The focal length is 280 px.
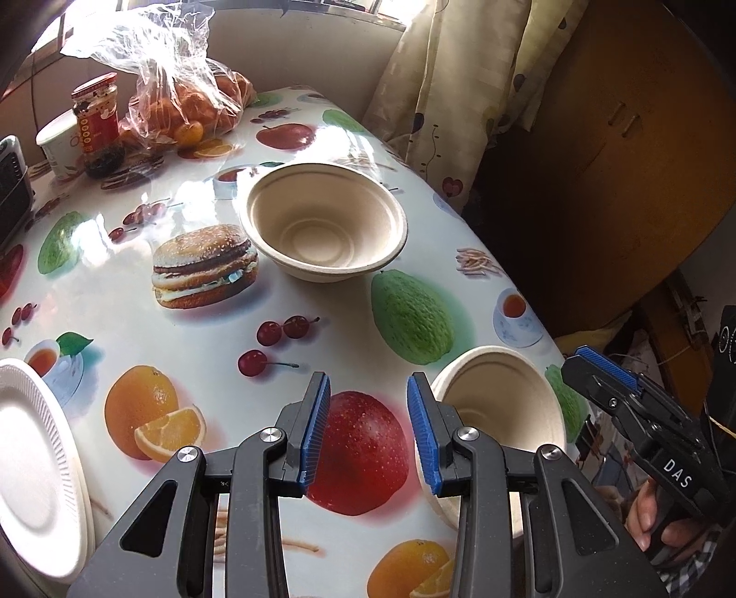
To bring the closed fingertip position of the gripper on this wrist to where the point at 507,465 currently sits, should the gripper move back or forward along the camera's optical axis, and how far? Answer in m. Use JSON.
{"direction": "back", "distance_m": 0.064}

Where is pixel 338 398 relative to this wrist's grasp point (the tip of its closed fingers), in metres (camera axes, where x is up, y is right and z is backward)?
(-0.026, -0.018, -0.056)

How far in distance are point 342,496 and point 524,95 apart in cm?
100.7

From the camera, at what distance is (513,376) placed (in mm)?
185

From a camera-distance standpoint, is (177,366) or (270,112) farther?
(270,112)

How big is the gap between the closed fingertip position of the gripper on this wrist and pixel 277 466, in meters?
0.07

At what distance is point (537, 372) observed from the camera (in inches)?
6.94

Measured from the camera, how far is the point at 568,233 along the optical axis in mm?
694

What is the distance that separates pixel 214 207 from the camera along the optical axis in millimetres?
238

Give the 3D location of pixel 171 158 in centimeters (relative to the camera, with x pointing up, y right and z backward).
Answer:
(19.3, -24.8, -26.0)

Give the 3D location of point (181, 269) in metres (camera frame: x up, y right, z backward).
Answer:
(0.032, -0.151, -0.195)

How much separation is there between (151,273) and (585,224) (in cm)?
98.3

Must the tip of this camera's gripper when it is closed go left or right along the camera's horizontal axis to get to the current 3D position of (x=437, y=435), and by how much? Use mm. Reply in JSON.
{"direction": "right", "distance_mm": 22}

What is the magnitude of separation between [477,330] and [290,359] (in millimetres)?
167

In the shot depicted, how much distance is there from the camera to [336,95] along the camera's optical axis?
544mm

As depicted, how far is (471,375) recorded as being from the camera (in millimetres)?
180

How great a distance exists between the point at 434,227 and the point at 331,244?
0.415 ft

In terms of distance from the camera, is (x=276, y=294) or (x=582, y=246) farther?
(x=582, y=246)

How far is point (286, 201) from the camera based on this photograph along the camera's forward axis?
0.759ft

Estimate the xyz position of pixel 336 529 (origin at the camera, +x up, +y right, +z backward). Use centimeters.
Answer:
(-14.0, -1.8, -13.8)

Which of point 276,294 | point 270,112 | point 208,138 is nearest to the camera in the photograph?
point 276,294

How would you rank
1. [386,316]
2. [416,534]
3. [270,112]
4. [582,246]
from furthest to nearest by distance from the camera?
[582,246]
[270,112]
[386,316]
[416,534]

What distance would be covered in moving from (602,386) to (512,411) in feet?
0.29

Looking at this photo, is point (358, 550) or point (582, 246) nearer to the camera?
point (358, 550)

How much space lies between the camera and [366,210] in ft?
0.81

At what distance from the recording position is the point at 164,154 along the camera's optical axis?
0.26m

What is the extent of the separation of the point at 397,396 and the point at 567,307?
86.0 centimetres
